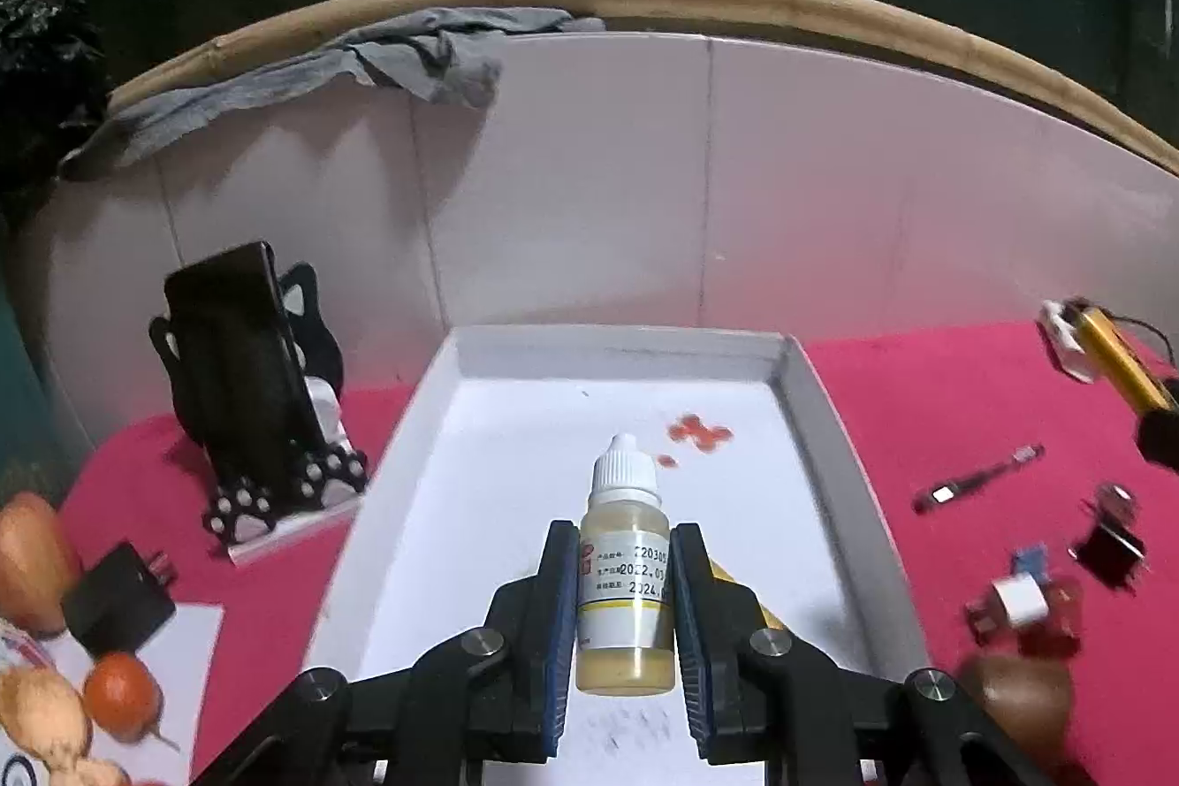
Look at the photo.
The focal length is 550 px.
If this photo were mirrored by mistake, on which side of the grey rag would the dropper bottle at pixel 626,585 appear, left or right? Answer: left
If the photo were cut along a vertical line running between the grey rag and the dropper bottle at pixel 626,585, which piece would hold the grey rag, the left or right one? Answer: left
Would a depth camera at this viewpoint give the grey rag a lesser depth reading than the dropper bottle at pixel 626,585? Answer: no
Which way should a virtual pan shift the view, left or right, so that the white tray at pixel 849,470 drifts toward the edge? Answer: left
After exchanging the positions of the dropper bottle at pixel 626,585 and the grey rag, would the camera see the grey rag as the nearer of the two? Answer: yes
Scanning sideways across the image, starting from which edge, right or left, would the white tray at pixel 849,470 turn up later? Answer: left
